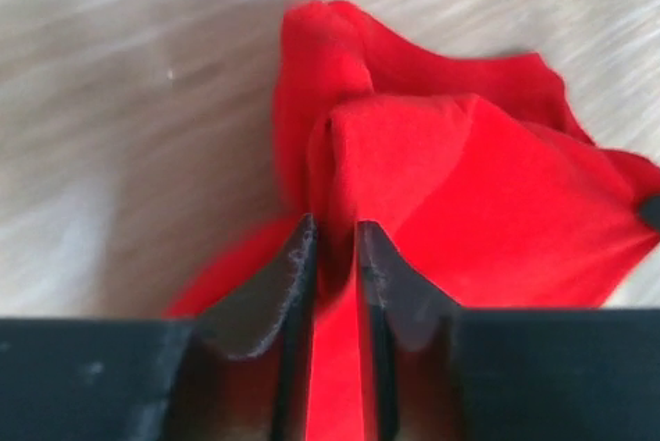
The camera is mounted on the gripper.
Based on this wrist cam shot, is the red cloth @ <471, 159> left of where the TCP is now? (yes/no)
no

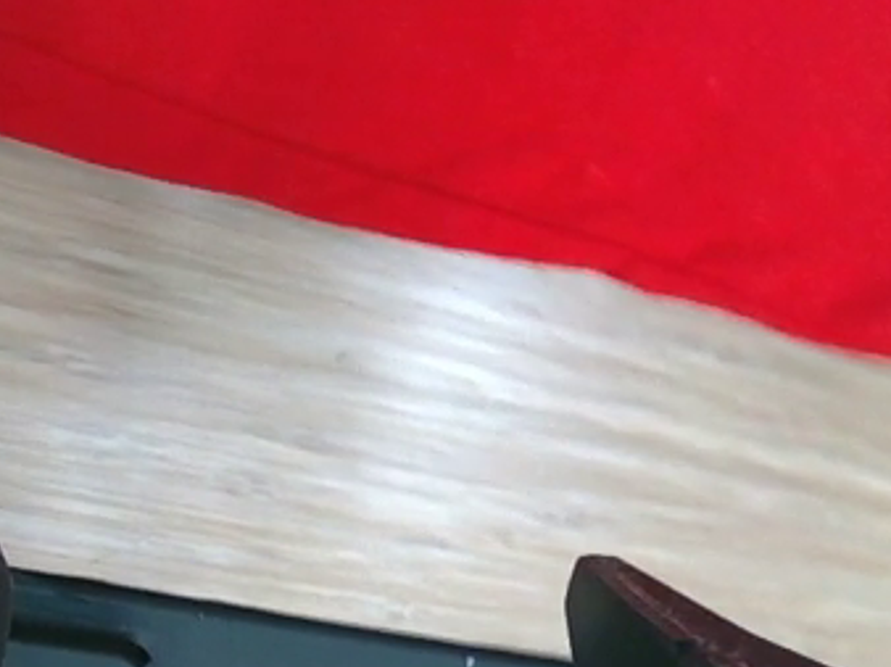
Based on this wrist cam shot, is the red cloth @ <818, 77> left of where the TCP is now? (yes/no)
no

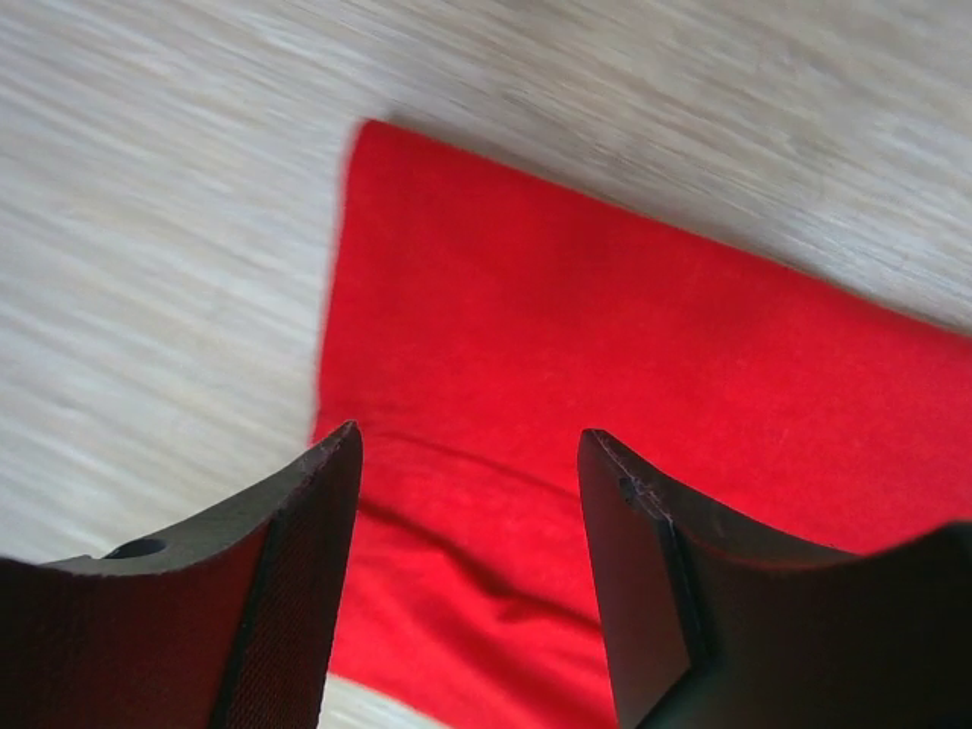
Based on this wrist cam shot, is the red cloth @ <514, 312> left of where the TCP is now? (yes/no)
no

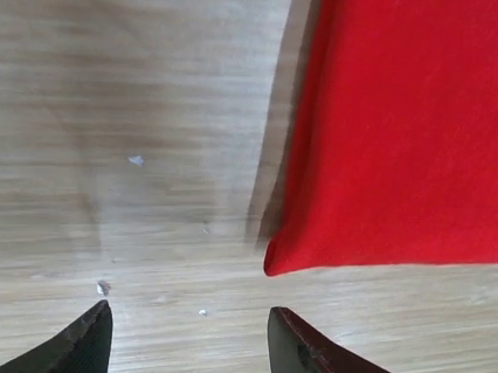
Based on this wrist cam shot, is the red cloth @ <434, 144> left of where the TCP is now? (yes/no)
no

